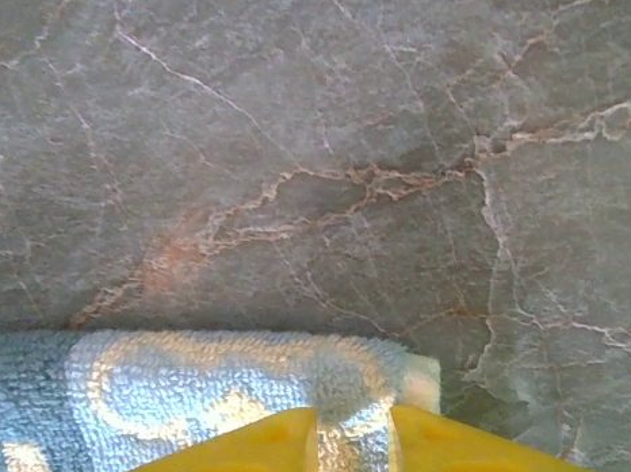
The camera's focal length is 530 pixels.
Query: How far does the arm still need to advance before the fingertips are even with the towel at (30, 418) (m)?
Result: 0.013 metres.
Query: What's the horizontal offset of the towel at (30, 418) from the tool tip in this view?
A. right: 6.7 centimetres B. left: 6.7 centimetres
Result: B
